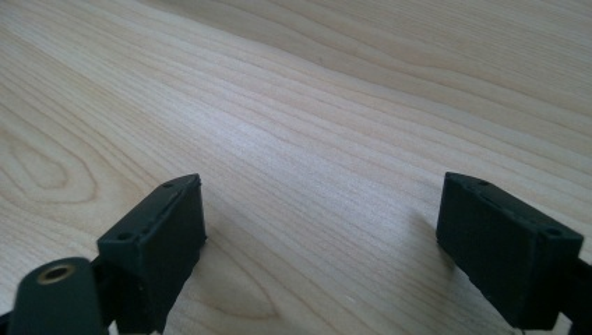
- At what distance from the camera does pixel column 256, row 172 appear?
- About 4.5 inches from the camera.
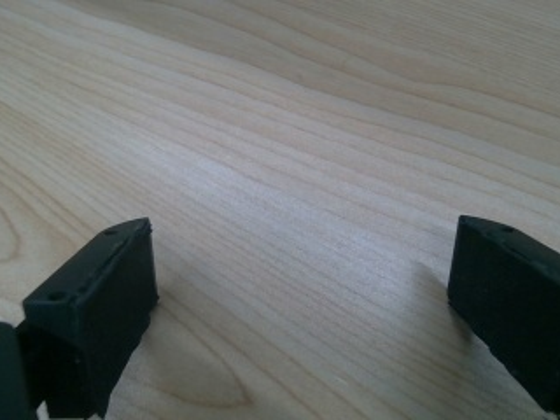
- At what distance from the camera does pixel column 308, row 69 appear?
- About 5.7 inches from the camera.
